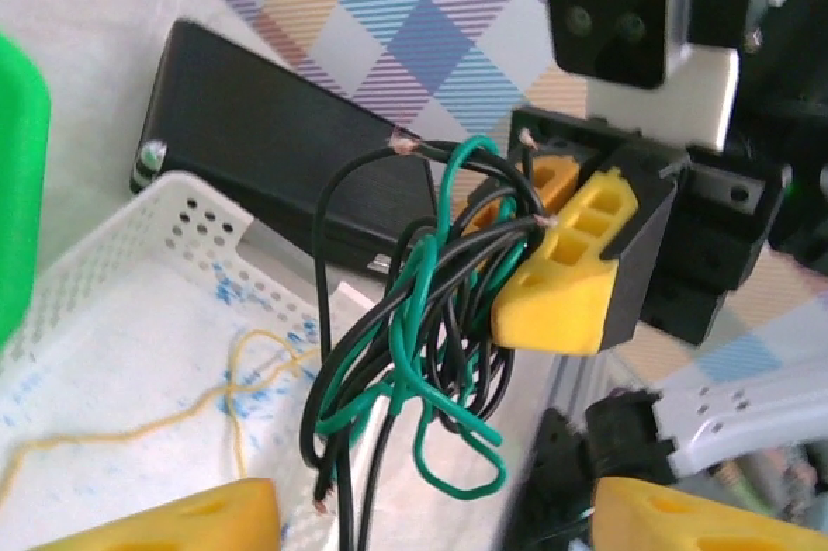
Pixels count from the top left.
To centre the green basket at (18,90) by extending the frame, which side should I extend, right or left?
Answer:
left
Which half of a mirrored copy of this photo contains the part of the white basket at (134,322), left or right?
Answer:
right
